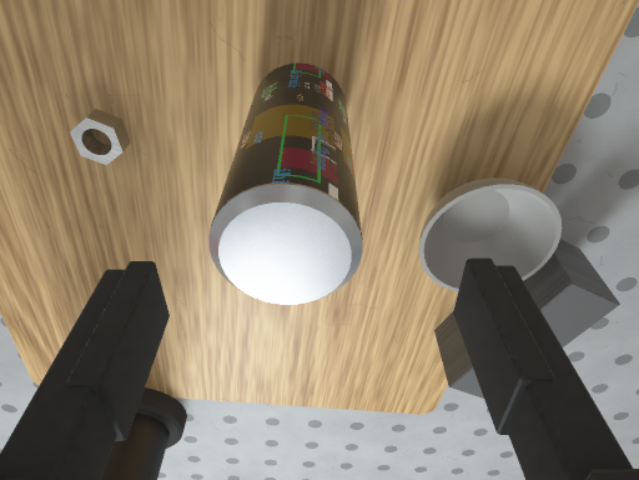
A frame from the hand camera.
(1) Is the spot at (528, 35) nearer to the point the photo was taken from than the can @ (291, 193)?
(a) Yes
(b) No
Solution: b
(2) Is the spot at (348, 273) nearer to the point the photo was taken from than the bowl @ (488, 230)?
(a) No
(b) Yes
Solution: b
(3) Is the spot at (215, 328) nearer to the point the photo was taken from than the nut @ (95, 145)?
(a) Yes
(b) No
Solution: b
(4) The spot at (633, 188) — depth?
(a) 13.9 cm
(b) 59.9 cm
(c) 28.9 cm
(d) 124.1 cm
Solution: c
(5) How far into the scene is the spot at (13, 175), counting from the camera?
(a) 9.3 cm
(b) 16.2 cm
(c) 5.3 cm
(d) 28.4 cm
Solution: d
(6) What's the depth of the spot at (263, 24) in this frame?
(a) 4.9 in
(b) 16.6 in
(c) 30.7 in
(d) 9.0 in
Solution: d
